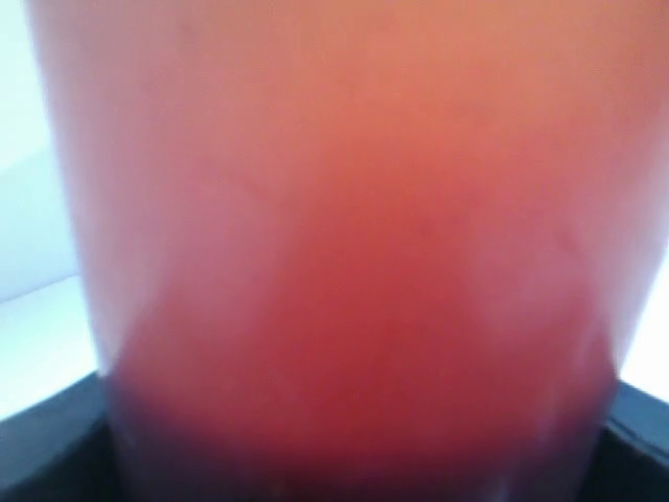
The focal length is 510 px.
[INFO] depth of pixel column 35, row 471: 63mm
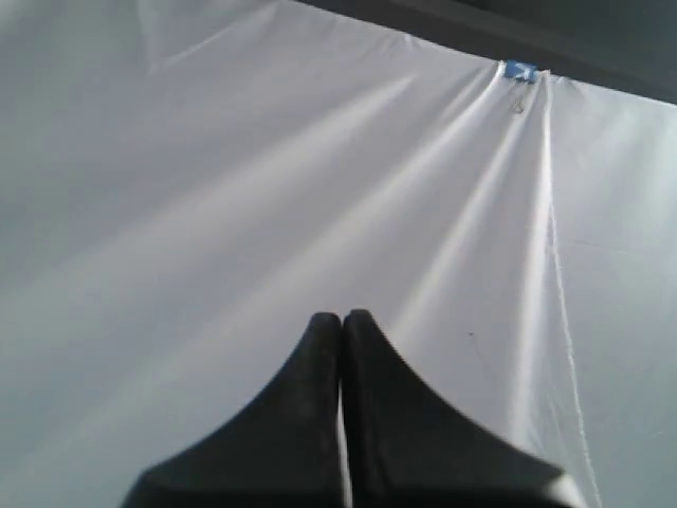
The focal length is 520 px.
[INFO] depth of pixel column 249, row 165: 734mm
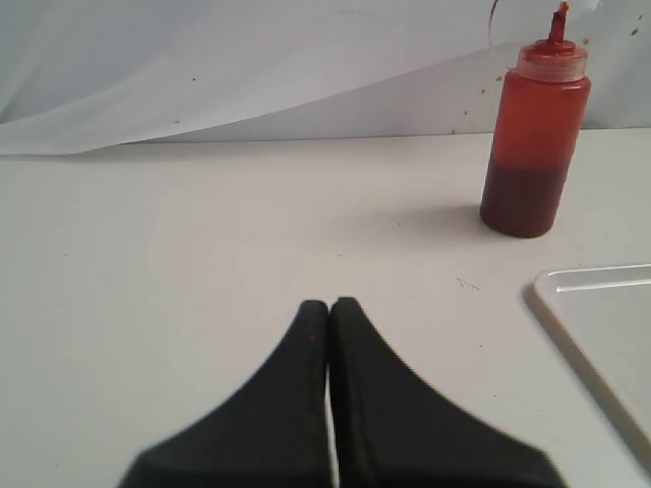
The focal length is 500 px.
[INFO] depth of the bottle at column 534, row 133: 444mm
